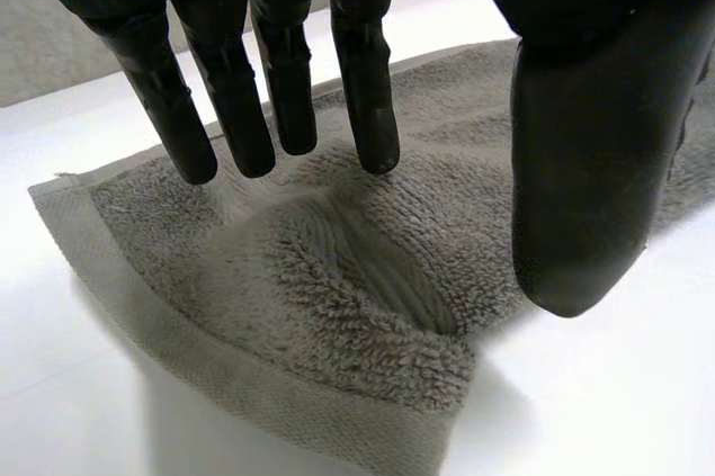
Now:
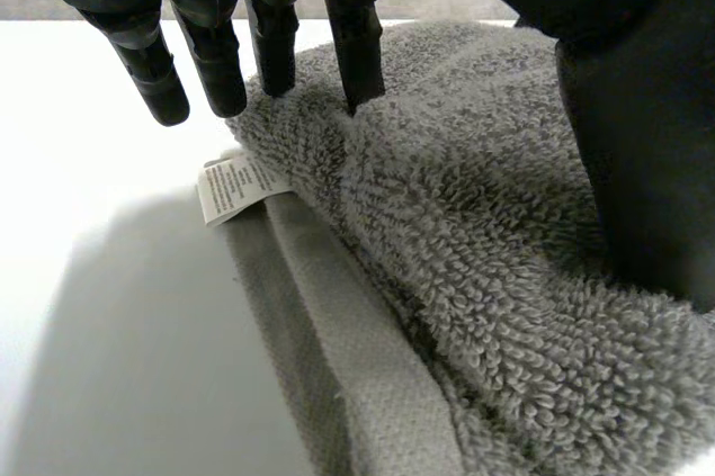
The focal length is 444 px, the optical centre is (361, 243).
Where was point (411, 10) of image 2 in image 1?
out of view
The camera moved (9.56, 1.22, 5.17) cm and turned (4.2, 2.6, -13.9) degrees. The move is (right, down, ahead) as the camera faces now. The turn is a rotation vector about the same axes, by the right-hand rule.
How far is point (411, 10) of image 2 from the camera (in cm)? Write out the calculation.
Match in image 1: out of view, so can't triangulate
Estimated depth: about 71.4 cm
